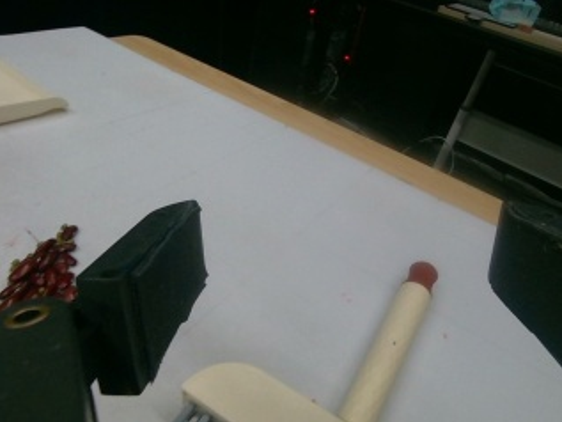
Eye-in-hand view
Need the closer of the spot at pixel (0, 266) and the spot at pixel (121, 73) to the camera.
spot at pixel (0, 266)
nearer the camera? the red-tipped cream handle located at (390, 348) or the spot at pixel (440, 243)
red-tipped cream handle located at (390, 348)
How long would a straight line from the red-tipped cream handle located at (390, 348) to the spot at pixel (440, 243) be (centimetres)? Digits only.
14.2
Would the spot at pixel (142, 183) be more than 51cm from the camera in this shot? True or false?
false
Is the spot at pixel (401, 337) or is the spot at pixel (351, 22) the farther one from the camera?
spot at pixel (351, 22)
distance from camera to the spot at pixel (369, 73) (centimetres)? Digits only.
180.8
